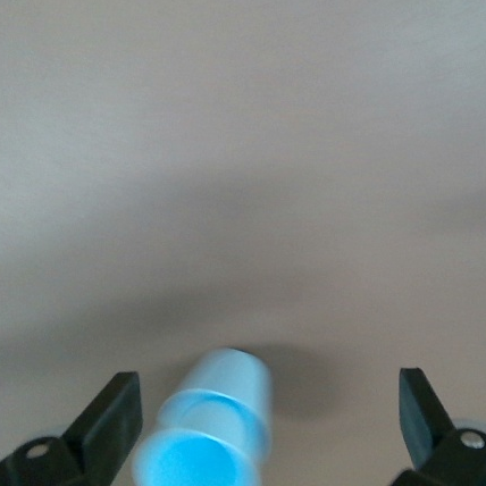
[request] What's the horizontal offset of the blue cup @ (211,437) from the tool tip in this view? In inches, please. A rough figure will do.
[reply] 2 in to the left
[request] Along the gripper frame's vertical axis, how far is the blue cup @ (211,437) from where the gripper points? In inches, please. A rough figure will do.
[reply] 4 in down
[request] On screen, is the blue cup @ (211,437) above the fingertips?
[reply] no
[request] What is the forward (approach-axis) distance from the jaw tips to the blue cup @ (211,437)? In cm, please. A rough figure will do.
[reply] 10 cm
